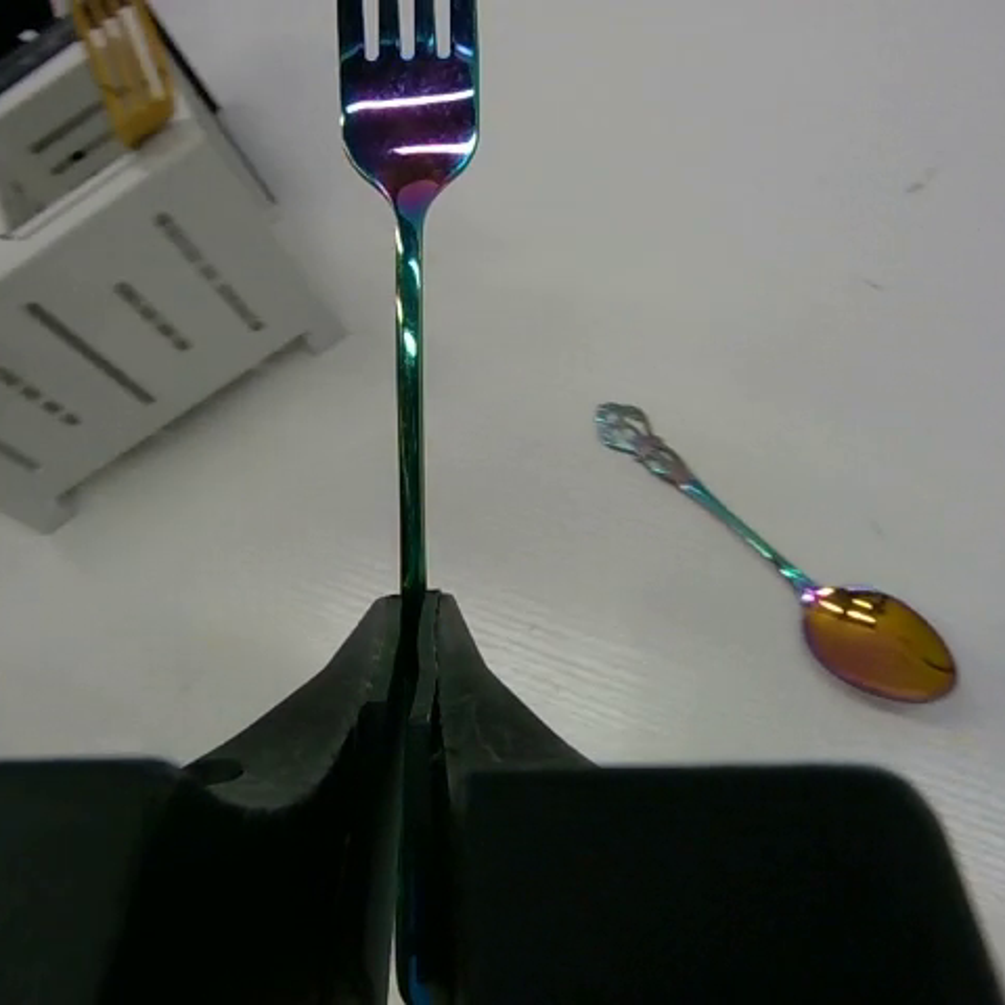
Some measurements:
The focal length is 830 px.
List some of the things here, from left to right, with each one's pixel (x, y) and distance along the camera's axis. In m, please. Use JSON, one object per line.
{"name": "gold fork", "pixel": [120, 38], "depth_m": 0.265}
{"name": "iridescent metal spoon", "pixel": [869, 639], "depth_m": 0.273}

